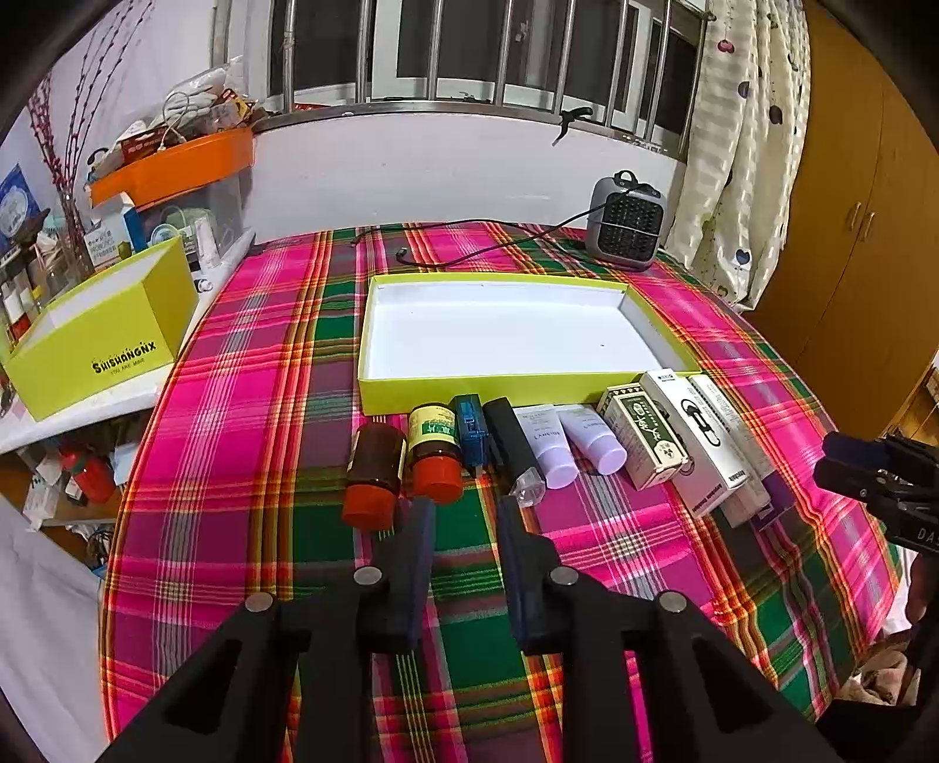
**Would a person carrying the woven plaid cloth @ (233, 502) over to the red cap @ (435, 478) have to move it toward the right or the left side of the photo?**
right

**Is the red cap @ (435, 478) wider than 6 centimeters across? Reply YES or NO.**
NO

